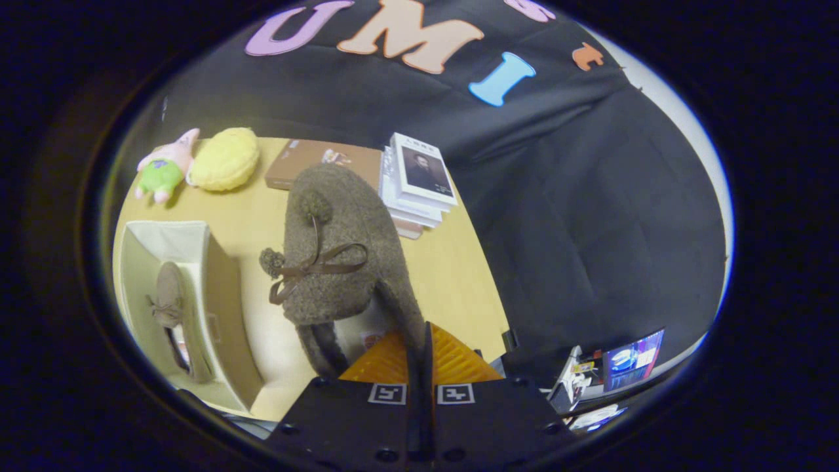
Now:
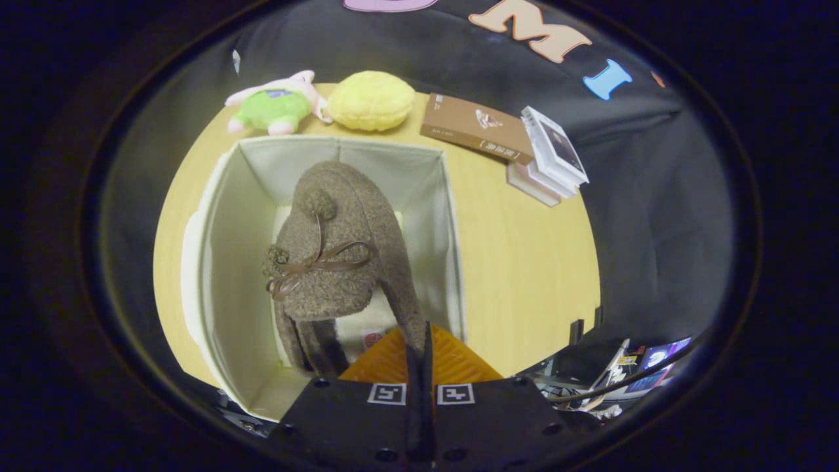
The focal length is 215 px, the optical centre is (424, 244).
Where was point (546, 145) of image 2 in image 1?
[399, 173]
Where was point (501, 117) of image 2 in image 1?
[355, 152]
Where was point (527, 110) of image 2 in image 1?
[393, 138]
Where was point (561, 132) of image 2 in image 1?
[435, 155]
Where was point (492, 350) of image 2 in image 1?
hidden
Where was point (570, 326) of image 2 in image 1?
hidden
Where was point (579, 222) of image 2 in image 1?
[461, 248]
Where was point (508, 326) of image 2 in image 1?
hidden
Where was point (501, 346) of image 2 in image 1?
hidden
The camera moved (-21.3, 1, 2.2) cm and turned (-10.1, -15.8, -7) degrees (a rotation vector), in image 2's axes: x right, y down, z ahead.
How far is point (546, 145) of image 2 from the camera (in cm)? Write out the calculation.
Same point in image 1: (399, 173)
Lens distortion: too large to triangulate
Depth by eye ~ 42.5 cm
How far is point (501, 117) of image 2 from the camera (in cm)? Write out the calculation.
Same point in image 1: (355, 152)
Lens distortion: too large to triangulate
Depth by eye ~ 44.7 cm
